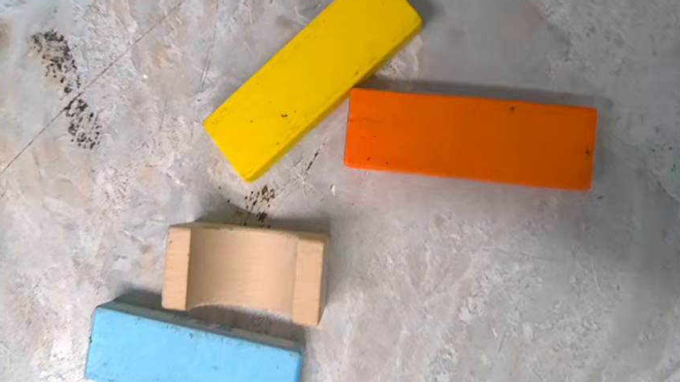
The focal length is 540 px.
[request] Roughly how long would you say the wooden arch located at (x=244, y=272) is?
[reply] ~2.3 inches
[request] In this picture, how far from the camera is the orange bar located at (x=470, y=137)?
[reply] ~8.0 inches
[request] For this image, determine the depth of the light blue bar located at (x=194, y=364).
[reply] ~8.4 inches
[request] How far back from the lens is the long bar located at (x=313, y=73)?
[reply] ~8.3 inches
